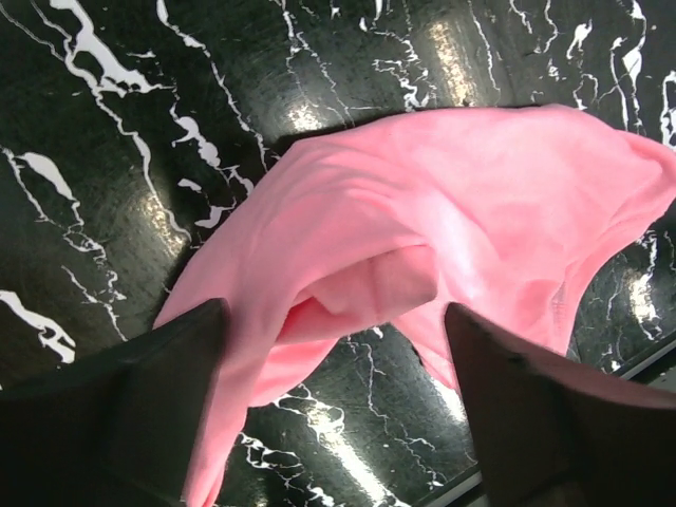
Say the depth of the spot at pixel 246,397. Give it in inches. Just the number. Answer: 5.8
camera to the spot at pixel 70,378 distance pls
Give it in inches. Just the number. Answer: 2.9
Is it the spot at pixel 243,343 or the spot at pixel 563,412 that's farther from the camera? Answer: spot at pixel 243,343
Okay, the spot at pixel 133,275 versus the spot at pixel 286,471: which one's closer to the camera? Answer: spot at pixel 133,275
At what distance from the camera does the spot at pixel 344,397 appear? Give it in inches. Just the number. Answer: 11.5
